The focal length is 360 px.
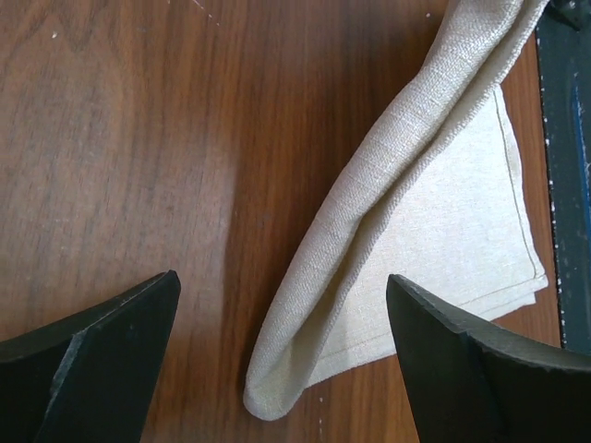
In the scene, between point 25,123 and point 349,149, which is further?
point 349,149

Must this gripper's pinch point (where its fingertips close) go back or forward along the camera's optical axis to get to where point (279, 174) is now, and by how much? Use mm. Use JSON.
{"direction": "forward", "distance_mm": 39}

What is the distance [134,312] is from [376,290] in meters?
0.133

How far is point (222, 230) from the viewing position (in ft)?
0.549

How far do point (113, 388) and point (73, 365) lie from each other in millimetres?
22

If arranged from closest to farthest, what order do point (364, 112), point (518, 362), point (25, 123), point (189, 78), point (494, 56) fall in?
point (518, 362) → point (494, 56) → point (25, 123) → point (189, 78) → point (364, 112)

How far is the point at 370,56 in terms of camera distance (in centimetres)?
23.8

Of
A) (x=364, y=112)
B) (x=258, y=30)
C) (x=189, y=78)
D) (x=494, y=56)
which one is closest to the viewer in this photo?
(x=494, y=56)

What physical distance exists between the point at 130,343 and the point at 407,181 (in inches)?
4.05

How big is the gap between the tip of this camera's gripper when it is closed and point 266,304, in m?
0.029

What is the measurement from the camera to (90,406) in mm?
86

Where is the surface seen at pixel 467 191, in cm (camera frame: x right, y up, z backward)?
(12.1, 2.4, -26.0)

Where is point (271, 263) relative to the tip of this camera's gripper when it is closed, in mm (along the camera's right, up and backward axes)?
(-6, 5, -29)

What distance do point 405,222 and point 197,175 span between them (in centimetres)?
12.9

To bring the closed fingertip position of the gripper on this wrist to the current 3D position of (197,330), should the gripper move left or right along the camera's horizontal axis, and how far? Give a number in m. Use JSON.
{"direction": "left", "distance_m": 0.037}

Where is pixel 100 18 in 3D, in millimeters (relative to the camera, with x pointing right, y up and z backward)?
(-88, 90, -156)

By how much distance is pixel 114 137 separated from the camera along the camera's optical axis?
150 mm

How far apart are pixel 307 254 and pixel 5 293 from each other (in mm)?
108

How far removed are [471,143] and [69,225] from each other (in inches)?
10.36

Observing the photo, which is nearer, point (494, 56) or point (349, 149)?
point (494, 56)

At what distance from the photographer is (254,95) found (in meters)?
0.188

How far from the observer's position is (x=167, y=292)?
13.6 cm

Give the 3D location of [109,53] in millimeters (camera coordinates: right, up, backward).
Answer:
(-84, 75, -155)

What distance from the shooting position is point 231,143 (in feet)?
0.580

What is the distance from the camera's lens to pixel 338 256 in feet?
0.440

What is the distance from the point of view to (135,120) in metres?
0.156

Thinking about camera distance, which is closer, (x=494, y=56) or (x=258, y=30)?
(x=494, y=56)
